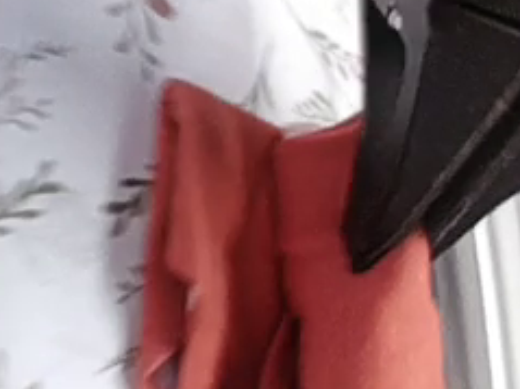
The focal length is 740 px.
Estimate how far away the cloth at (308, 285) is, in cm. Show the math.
Physical span ≈ 6.8 cm
Edge pixels: (145, 304), (430, 271)
Span in pixels = √((430 − 145)² + (304 − 271)²) = 287 px
Depth = focal length × physical span ÷ span in pixels = 740 × 6.8 ÷ 287 = 17.5 cm
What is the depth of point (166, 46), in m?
0.199
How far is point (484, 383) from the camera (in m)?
0.257
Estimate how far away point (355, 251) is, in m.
0.168
